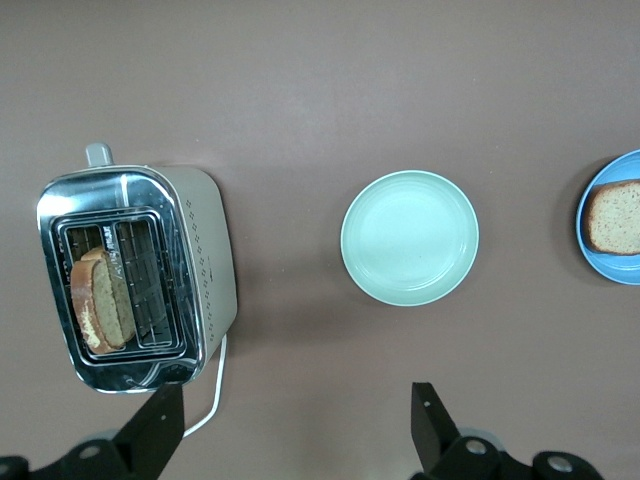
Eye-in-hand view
- please estimate depth for the slice at column 614, row 215
I need it in cm. Roughly is fine. Answer in a sentence.
- It's roughly 55 cm from the lens.
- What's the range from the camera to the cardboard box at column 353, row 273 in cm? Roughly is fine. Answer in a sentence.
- I don't see a cardboard box.
